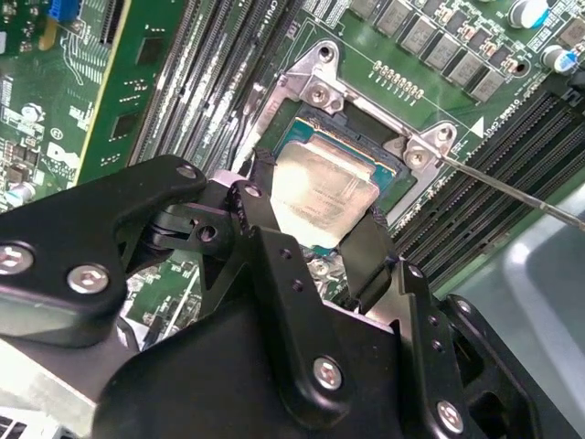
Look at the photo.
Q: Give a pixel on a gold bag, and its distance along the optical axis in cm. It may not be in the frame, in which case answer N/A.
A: N/A
Q: Quick one: depth of the cpu, in cm? Answer in a sentence. It may not be in the frame, in which case answer N/A.
A: I'd estimate 14.3 centimeters.
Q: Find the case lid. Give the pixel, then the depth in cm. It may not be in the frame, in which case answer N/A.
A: N/A
